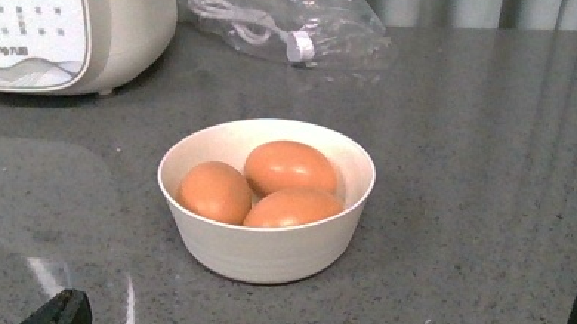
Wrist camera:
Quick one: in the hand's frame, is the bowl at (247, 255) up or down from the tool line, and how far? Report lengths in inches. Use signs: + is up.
-4.4
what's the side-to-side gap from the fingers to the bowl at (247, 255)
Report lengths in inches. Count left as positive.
+0.8
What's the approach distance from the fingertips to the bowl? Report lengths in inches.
6.2
